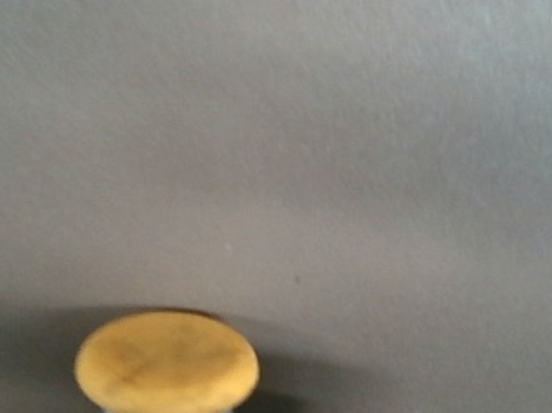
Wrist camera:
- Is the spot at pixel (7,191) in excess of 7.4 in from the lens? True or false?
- false
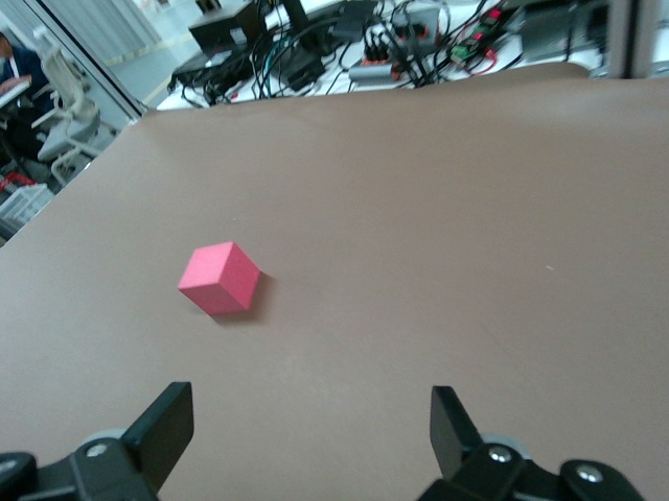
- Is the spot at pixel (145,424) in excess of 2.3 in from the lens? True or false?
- true
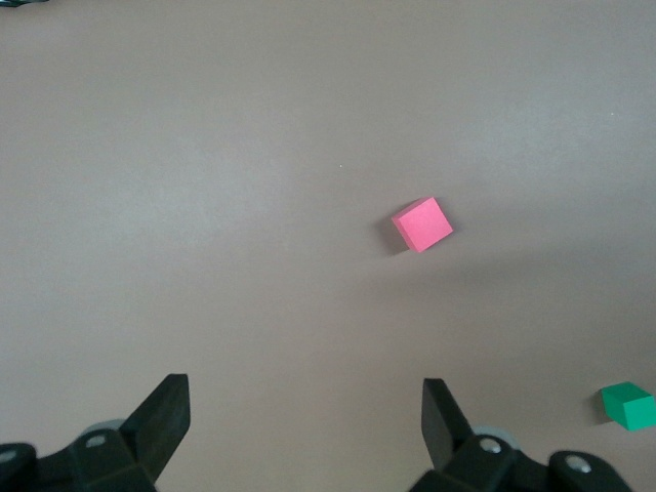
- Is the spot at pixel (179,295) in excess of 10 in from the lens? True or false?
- true
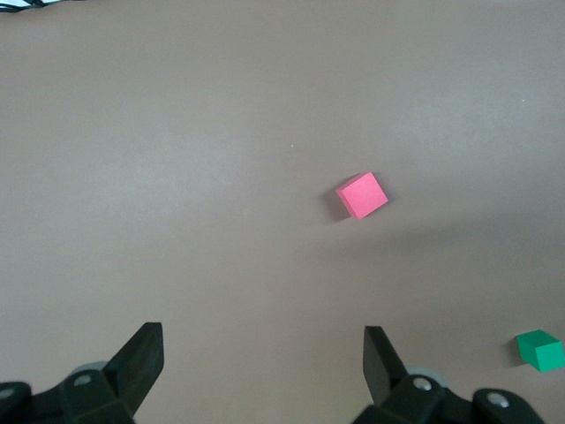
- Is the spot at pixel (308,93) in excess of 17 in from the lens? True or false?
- true
